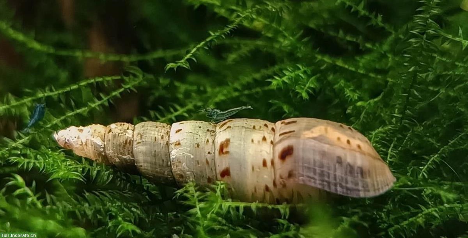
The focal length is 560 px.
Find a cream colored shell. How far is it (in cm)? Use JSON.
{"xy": [241, 157], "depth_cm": 4.0}
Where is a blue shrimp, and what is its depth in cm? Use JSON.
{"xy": [220, 114], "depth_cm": 4.7}
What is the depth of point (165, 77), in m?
0.056
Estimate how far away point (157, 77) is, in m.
0.056
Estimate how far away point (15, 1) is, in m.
0.057
